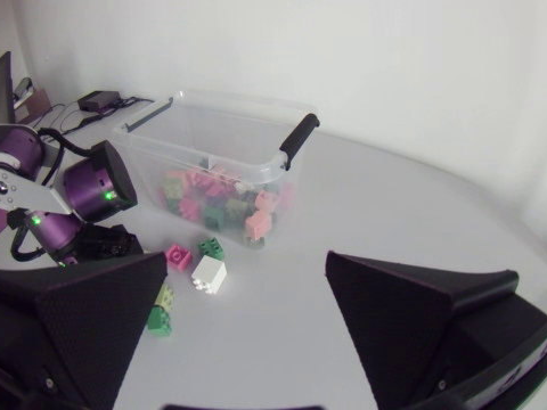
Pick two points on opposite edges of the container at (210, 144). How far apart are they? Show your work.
Actual size ≈ 22.9 cm
Edge pixels: (185, 219), (227, 94)
Size in pixels = √((227 - 185)² + (219 - 94)²) = 132 px
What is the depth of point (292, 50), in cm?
57.0
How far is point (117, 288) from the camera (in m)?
0.06
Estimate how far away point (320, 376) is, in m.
0.24
